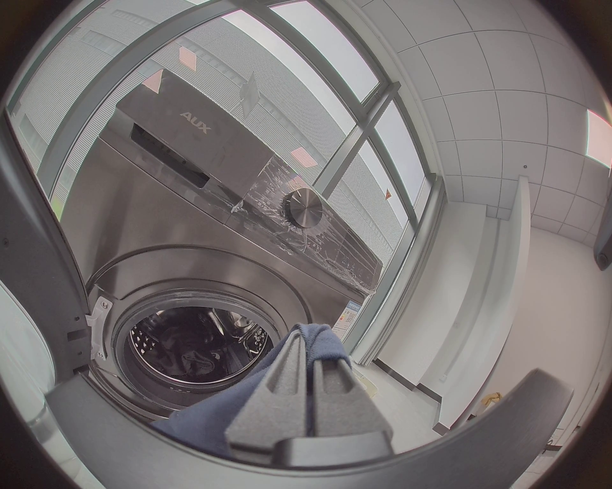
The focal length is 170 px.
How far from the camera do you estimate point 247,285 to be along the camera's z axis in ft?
0.778

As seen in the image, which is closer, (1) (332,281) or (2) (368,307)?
(1) (332,281)

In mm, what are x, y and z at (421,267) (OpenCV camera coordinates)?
(1666, 347, 2057)

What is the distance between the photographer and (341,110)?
1.101 meters

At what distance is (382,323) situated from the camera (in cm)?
175.7

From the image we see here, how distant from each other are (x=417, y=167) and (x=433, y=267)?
1.476 m

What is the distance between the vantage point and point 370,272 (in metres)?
0.372

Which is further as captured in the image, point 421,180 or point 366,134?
point 421,180

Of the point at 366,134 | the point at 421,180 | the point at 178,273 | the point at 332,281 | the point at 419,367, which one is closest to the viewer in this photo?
the point at 178,273

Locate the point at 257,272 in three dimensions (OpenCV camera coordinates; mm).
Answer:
(-71, 43, 238)

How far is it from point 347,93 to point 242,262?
5.021ft

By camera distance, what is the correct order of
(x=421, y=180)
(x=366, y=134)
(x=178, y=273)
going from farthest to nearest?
(x=421, y=180) → (x=366, y=134) → (x=178, y=273)

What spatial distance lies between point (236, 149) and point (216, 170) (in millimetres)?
37

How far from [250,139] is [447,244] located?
2.930m

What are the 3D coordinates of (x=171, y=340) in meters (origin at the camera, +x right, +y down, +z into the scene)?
(-0.349, 0.251, 0.315)

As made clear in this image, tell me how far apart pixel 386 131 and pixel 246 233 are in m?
1.846

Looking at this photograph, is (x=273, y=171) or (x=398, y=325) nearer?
(x=273, y=171)

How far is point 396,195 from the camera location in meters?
1.748

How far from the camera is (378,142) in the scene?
4.328 ft

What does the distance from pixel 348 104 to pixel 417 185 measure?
154.4 centimetres

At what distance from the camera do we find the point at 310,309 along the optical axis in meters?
0.306

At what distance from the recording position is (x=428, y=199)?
2.035m

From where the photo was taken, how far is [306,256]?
266mm
